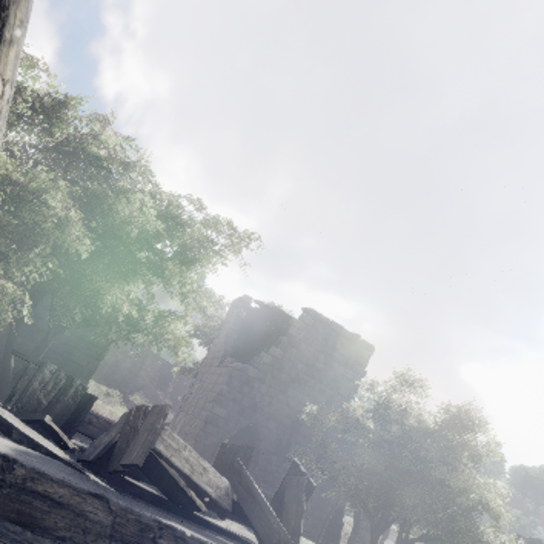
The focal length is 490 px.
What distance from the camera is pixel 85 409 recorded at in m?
5.35

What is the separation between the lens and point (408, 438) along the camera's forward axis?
49.8 ft

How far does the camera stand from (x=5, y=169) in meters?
7.52

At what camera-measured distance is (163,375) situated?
63345mm

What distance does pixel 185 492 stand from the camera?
4372 mm

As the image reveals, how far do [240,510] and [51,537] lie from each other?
5.73ft

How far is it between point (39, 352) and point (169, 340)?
134 inches

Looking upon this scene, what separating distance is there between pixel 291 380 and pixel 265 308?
3.65 metres

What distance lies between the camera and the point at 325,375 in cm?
2229

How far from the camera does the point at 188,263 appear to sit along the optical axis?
1402 cm

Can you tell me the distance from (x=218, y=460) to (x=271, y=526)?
2.74 metres

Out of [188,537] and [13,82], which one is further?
[188,537]

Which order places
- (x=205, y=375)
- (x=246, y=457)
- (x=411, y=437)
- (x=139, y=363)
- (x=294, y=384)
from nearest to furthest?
(x=246, y=457), (x=411, y=437), (x=294, y=384), (x=205, y=375), (x=139, y=363)

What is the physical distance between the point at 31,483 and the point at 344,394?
20065mm

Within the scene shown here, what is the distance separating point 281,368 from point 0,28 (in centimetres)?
1963

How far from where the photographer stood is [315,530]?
2195cm

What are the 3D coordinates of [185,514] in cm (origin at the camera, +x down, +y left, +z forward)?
(255, 88, 496)

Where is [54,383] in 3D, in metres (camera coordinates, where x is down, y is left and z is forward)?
(1.17, 2.17, 5.09)

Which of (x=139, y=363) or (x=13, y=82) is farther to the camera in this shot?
(x=139, y=363)

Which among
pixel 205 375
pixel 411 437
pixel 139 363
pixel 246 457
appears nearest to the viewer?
pixel 246 457

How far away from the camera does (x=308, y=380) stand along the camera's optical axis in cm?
2194

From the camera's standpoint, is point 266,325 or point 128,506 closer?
point 128,506

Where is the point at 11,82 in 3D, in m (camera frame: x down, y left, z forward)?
(-1.10, 1.54, 3.26)
